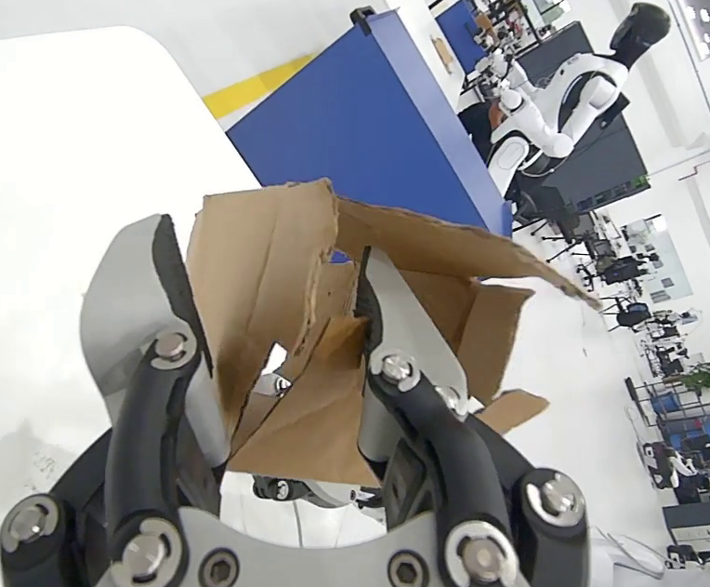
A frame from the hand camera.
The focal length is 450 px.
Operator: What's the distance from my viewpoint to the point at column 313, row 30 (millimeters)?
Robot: 2631
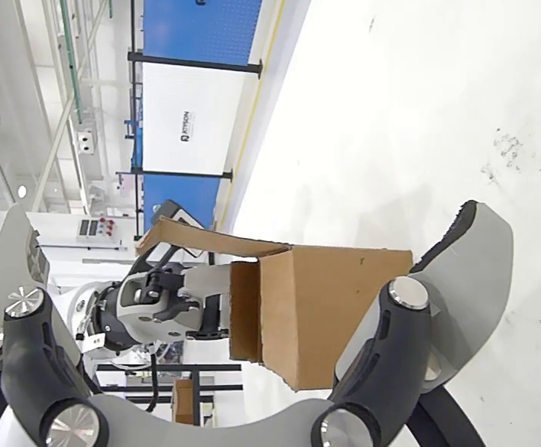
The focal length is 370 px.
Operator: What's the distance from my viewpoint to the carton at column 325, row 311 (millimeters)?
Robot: 216
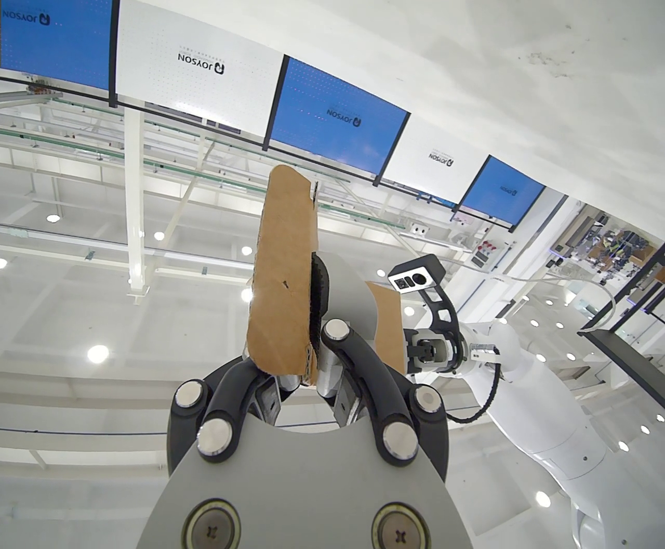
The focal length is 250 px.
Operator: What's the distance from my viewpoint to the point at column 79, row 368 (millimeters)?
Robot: 2890
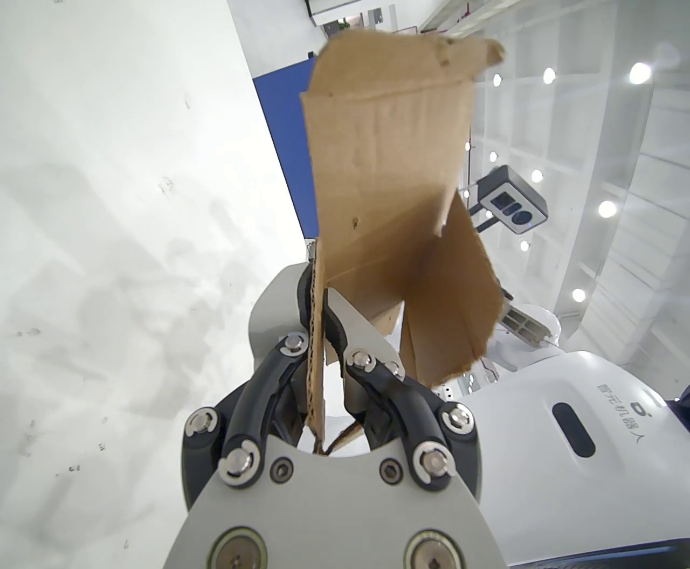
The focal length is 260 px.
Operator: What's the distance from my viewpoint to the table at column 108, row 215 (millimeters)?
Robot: 202
